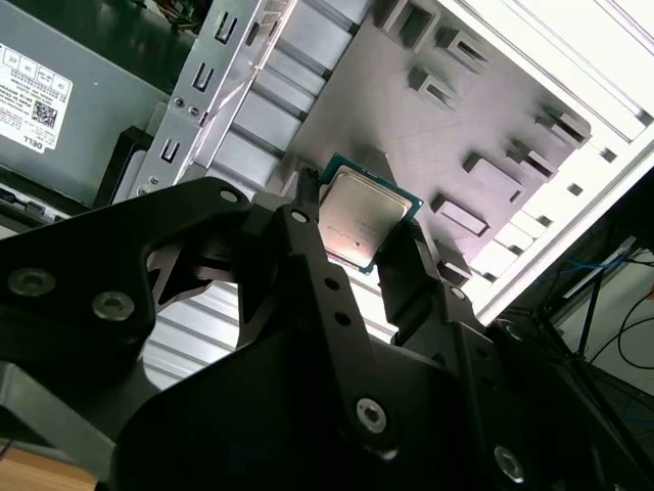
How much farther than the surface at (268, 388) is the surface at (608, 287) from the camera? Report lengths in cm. About 125.1 cm
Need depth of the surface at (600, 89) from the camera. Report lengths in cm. About 33.9 cm
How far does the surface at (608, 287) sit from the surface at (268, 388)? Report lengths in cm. About 157.0 cm
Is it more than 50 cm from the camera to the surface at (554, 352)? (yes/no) Yes
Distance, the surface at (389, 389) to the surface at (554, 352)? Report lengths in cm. About 141.4 cm
